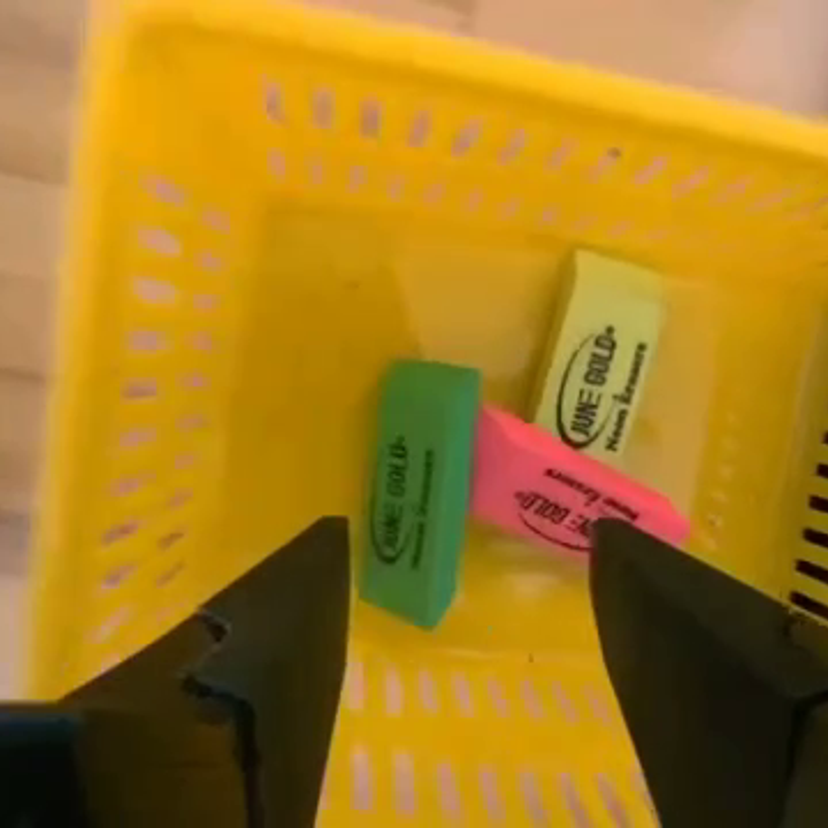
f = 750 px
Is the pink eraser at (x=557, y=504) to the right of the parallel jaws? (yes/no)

Yes

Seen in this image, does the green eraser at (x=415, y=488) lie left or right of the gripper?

left

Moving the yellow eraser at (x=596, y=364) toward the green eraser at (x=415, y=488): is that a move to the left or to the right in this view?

left

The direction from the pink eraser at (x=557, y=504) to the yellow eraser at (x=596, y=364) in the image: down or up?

up

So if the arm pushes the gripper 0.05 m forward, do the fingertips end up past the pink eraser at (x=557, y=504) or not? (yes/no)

Yes

